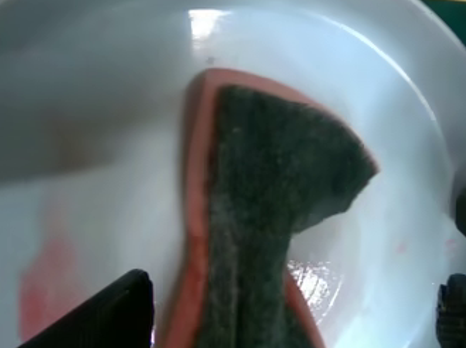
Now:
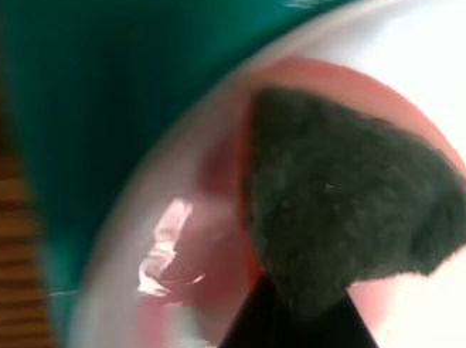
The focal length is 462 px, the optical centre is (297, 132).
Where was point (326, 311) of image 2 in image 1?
on the gripper
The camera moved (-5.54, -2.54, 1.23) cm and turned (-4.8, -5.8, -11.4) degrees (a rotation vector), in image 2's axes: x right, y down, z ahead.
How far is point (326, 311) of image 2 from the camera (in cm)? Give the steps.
Same point in image 1: it moves with the camera, so can't triangulate
Estimated depth ~ 7.3 cm
